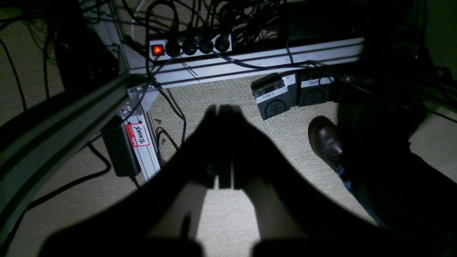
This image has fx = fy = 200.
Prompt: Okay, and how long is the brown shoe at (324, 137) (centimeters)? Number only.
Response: 21.2

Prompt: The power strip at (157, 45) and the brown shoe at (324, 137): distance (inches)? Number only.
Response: 24.0

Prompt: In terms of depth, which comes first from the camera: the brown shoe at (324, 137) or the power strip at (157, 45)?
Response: power strip

